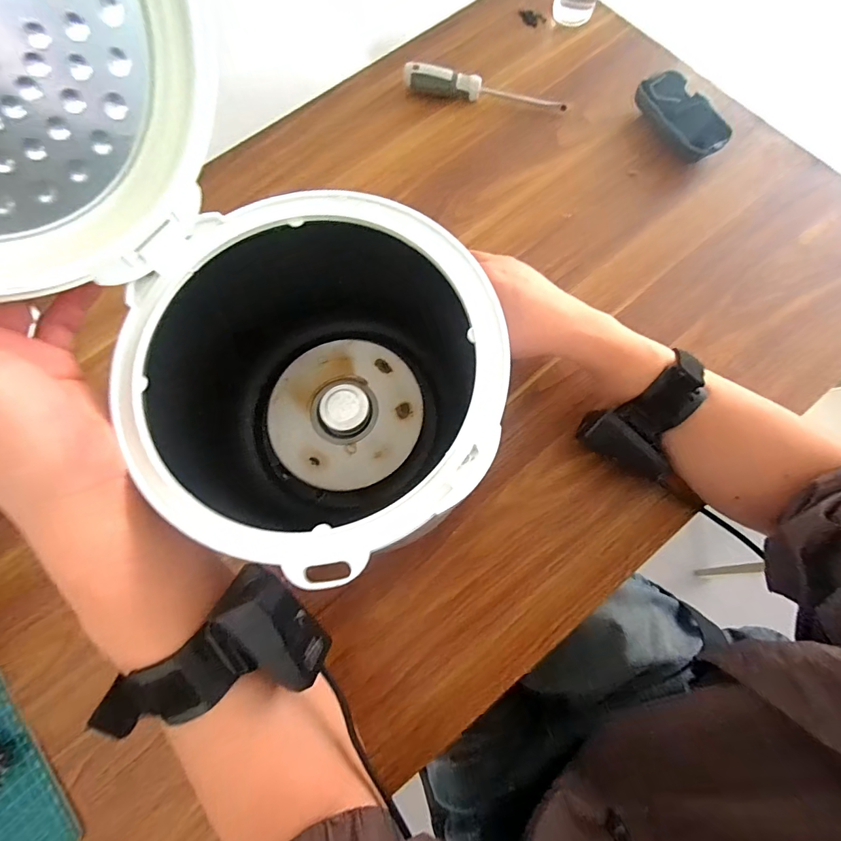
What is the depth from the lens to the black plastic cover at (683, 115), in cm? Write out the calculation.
Edges: (650, 76), (715, 153)
True span across the view ~ 10.9 cm
Span in pixels = sqrt((715 - 650)**2 + (153 - 76)**2) = 101 px
Focal length ~ 430 px
Distance from the camera = focal length * true span / span in pixels = 430 * 10.9 / 101 = 46.4 cm
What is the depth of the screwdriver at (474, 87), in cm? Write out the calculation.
Edges: (403, 79), (565, 103)
True span across the view ~ 18.5 cm
Span in pixels = sqrt((565 - 403)**2 + (103 - 79)**2) = 164 px
Distance from the camera = focal length * true span / span in pixels = 430 * 18.5 / 164 = 48.5 cm
